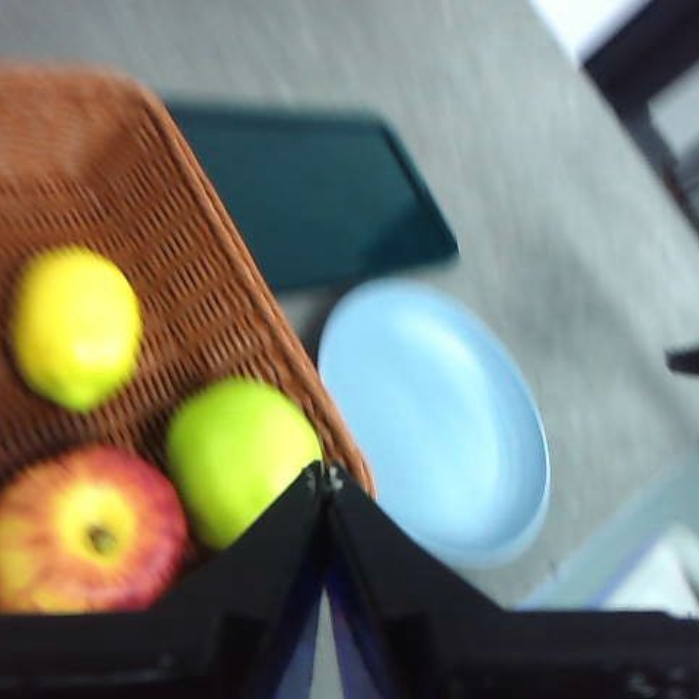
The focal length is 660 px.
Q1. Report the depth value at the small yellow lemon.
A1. The camera is 28.9 cm from the small yellow lemon.

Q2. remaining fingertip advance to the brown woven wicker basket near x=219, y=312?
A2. Something like 23.3 cm.

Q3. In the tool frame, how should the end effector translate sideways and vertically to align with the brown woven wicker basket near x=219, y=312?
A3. To line the gripper up with the brown woven wicker basket near x=219, y=312 in its own frame, it should move 5.8 cm to the left and 3.6 cm down.

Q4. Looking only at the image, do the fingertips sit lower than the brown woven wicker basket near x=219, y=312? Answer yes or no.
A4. Yes.

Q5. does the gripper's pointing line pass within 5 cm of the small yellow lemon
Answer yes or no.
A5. no

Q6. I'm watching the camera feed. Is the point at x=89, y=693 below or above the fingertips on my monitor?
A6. The point at x=89, y=693 appears below the fingertips in the picture.

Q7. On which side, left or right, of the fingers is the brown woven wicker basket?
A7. left

